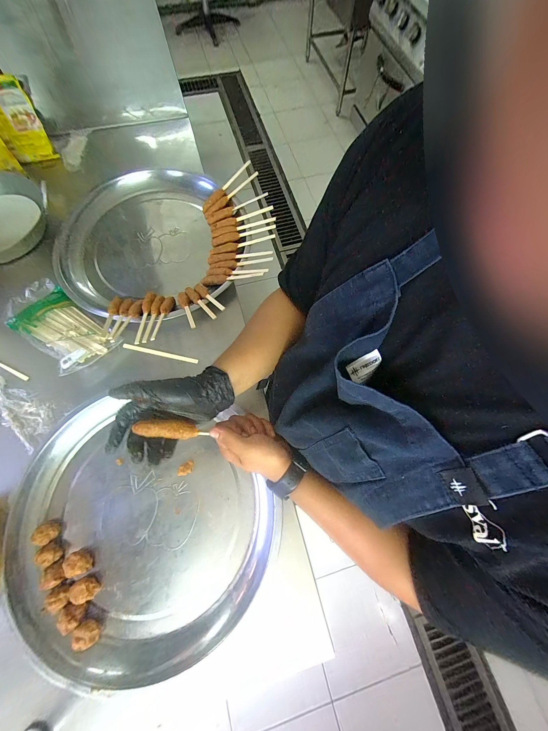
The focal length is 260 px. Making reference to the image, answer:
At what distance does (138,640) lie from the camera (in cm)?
43.4

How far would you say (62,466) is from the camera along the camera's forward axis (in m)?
0.524

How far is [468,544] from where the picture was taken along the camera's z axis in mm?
188

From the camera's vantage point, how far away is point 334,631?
3.934 feet

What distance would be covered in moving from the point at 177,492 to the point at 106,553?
155mm

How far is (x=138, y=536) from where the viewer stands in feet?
1.594

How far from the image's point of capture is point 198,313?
64.1cm

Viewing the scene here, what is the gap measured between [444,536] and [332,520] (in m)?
0.156

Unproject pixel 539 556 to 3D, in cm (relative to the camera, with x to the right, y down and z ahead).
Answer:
(15.7, 11.3, 15.4)

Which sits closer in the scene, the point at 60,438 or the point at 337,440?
the point at 337,440

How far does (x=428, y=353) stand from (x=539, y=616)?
6.95 inches

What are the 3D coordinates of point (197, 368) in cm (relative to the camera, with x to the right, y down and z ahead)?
(-17.3, 0.6, 59.0)

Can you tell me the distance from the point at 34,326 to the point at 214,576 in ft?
2.170

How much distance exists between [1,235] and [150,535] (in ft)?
3.052

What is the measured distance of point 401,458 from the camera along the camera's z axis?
215mm

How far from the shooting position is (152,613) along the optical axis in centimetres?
44.9

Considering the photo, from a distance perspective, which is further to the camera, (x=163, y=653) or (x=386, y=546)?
(x=163, y=653)

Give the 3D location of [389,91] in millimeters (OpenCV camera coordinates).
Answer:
(649, -1543, 1471)

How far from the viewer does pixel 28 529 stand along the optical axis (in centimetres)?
47.8

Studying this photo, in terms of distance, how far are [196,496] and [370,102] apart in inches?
85.32

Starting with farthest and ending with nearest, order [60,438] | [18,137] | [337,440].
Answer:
[18,137], [60,438], [337,440]

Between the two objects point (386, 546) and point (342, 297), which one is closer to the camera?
point (342, 297)

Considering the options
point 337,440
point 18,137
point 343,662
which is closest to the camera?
point 337,440
